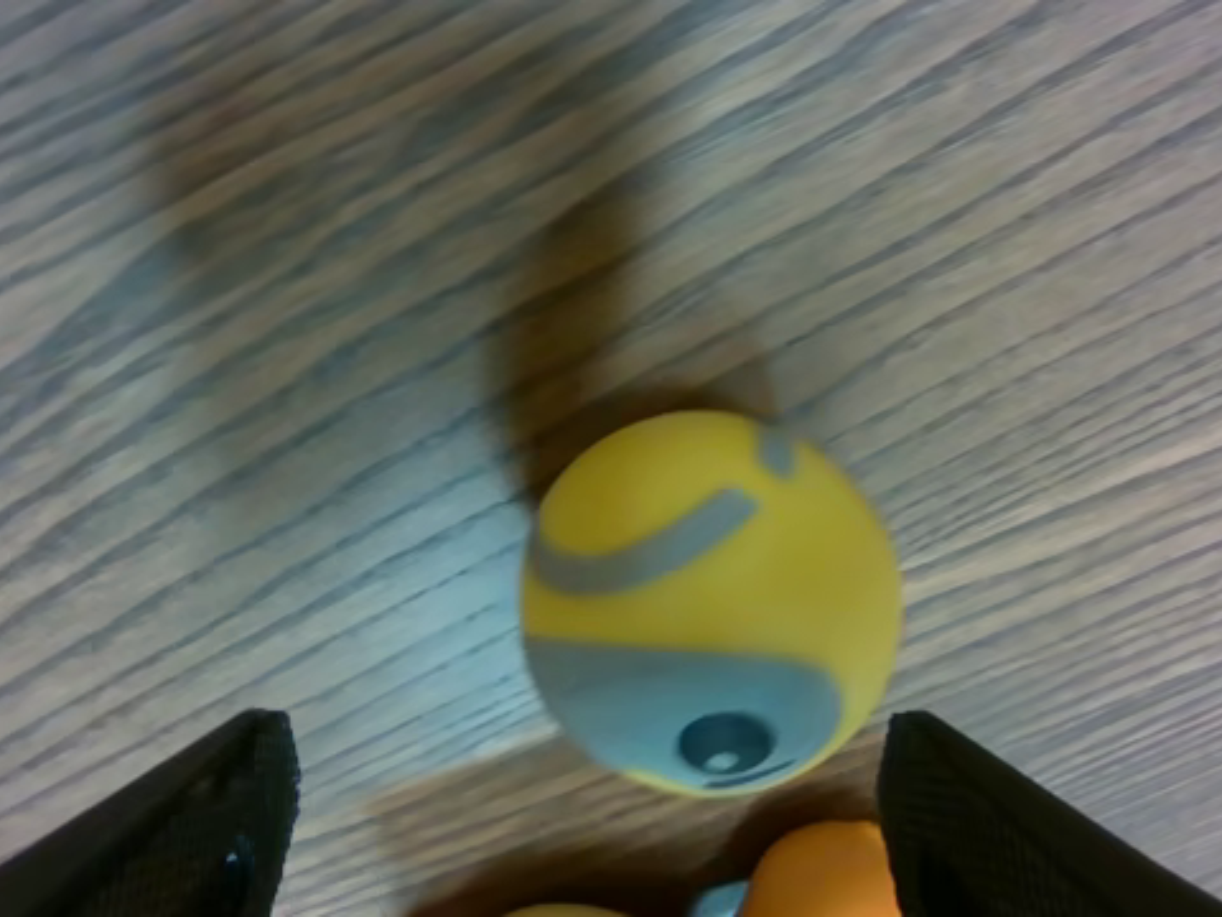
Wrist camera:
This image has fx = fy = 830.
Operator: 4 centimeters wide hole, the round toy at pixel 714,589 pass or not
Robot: no
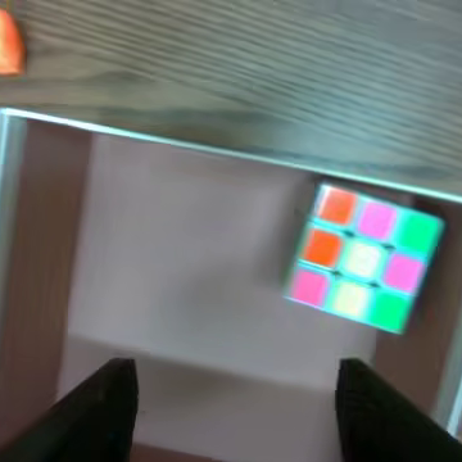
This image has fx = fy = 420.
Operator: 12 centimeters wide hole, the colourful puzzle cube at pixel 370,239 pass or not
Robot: yes
